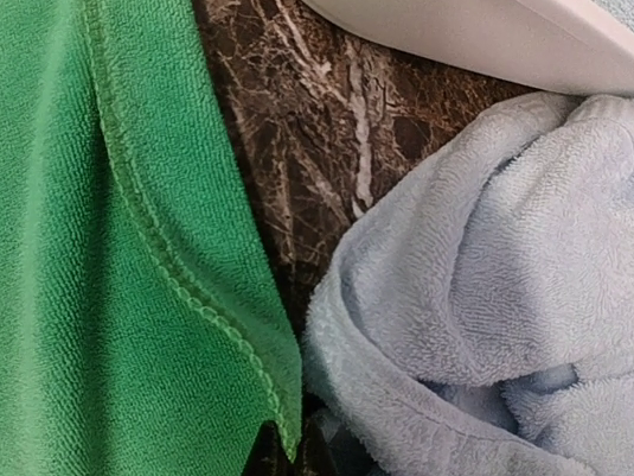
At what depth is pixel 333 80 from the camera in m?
0.131

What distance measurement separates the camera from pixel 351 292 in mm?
115

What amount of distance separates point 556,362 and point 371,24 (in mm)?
125

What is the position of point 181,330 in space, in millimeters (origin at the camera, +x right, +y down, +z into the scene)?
(-36, 25, 104)

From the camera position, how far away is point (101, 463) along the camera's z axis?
0.297ft

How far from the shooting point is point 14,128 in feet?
0.288

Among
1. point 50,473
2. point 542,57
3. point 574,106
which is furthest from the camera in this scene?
point 574,106

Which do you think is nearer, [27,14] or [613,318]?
[27,14]

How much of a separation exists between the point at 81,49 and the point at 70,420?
0.334ft

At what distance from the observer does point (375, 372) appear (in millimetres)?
103

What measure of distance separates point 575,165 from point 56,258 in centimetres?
15.7

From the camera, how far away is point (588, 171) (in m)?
0.116

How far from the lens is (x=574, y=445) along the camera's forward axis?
0.383 feet

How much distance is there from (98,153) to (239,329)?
59 mm

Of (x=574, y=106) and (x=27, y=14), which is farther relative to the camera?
(x=574, y=106)

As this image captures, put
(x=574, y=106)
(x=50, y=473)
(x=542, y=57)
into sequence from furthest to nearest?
(x=574, y=106), (x=542, y=57), (x=50, y=473)

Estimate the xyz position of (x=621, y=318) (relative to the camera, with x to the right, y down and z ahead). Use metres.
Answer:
(0.107, 0.028, 0.113)

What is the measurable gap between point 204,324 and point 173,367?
0.015m

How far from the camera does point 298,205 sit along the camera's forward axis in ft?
0.410

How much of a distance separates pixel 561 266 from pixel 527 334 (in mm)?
24

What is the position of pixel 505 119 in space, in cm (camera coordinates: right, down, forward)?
(7.2, -4.4, 13.9)

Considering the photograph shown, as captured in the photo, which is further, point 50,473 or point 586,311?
point 586,311

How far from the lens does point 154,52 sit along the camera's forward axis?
9.9cm
